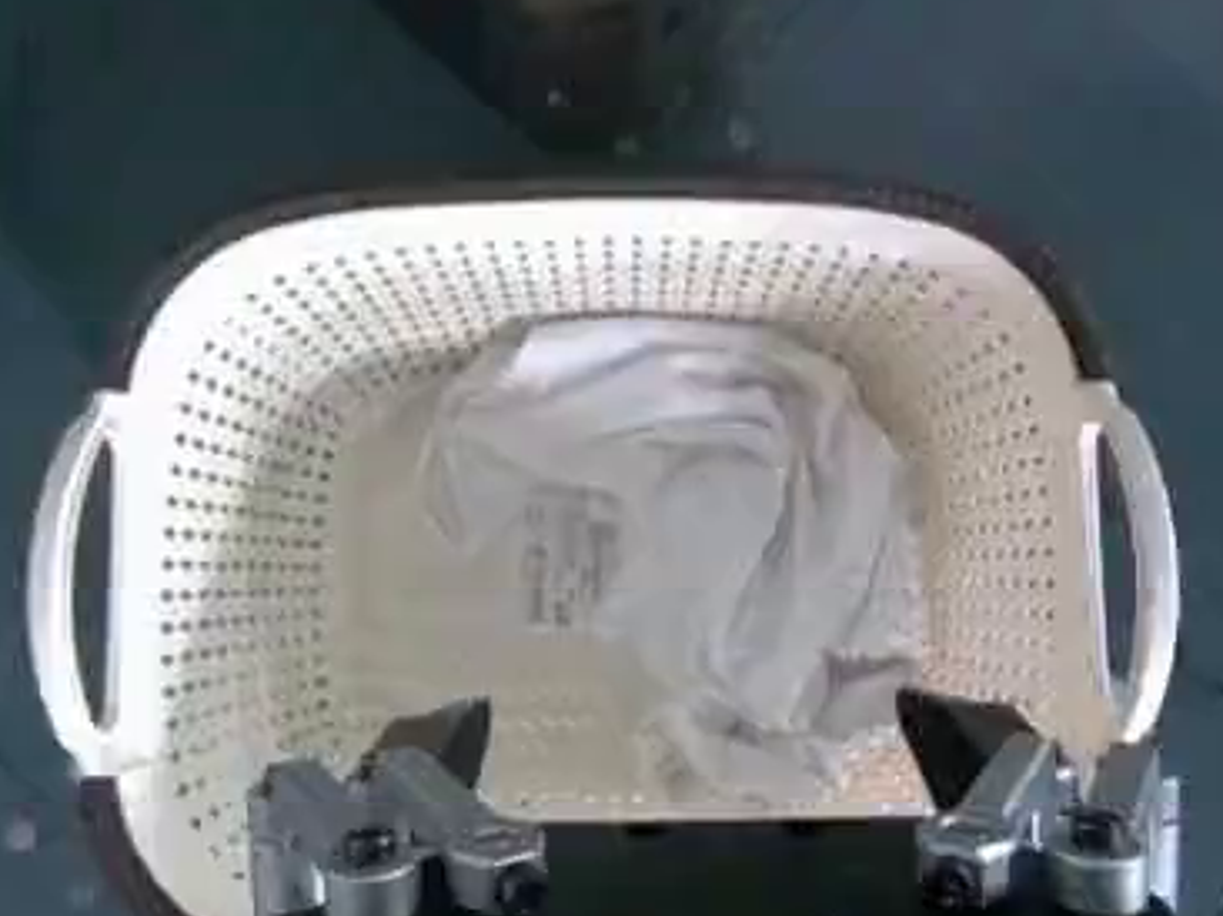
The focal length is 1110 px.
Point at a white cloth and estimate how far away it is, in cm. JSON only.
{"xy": [673, 442], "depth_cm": 52.0}
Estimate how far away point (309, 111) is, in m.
0.620
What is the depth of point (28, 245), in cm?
62.0
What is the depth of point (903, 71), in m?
0.574
